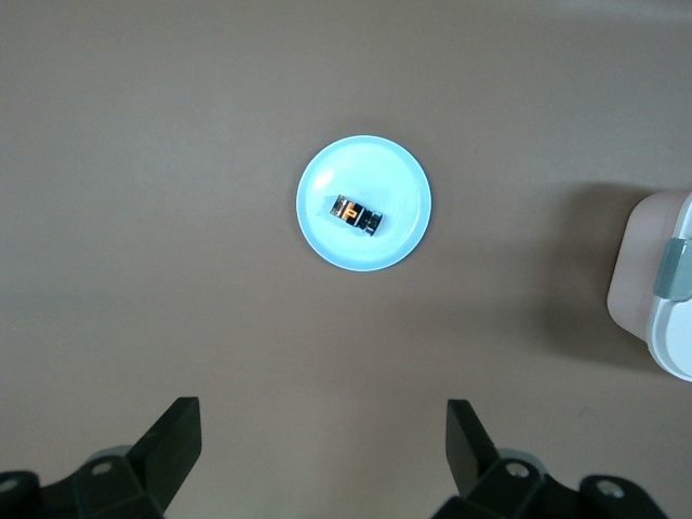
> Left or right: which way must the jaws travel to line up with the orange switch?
right
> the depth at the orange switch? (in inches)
22.1 inches
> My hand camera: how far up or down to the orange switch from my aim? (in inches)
up 3.8 inches
